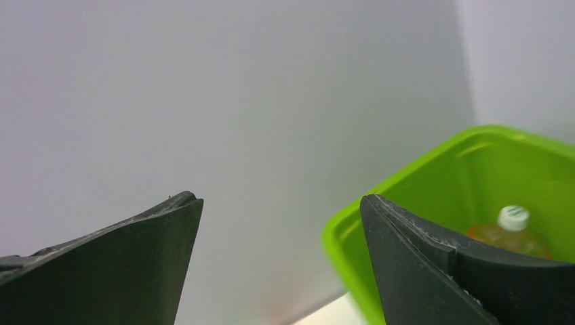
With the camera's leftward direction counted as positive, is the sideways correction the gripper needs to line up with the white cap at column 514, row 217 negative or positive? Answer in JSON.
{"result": "negative"}
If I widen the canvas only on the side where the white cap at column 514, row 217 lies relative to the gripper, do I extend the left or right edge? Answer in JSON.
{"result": "right"}
